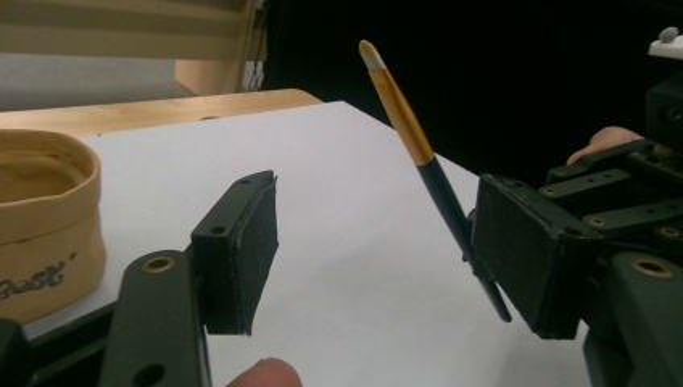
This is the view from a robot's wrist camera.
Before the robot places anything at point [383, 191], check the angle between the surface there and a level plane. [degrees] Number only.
0
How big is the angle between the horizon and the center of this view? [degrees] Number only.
31
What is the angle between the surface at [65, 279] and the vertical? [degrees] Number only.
1
